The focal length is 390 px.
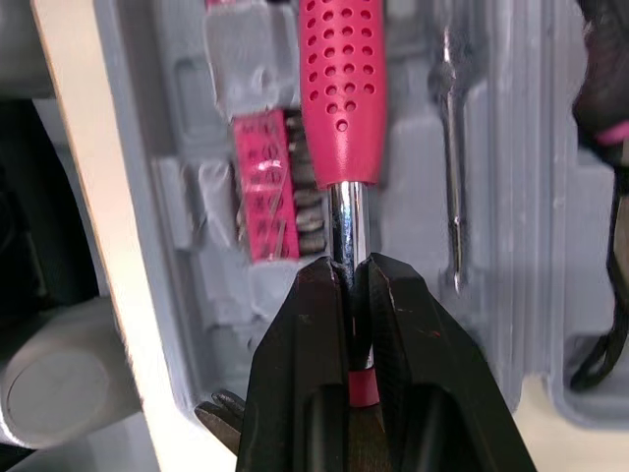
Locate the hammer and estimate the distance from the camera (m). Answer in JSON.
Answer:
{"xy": [339, 88], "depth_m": 0.095}

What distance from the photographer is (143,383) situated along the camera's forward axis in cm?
16.4

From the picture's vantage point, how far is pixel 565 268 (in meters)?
0.114

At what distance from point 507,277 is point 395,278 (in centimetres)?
5.5

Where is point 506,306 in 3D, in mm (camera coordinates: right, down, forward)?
(59, 22, 118)

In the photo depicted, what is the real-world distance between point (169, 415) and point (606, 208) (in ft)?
0.590

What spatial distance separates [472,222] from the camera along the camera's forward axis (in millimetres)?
115

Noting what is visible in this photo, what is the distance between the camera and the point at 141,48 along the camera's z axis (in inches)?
4.88

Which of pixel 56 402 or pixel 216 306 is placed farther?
pixel 56 402

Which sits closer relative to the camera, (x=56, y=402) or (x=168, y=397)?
(x=168, y=397)

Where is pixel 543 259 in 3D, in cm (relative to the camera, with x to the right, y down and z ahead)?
(6.8, 0.7, 11.4)

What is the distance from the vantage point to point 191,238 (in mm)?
134

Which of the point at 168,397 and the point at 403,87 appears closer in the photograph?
the point at 403,87

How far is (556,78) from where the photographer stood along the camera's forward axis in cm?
10.4

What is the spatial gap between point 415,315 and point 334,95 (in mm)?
58

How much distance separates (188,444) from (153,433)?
0.055 feet

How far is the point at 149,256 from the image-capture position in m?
0.133

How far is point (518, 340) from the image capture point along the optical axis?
120 millimetres
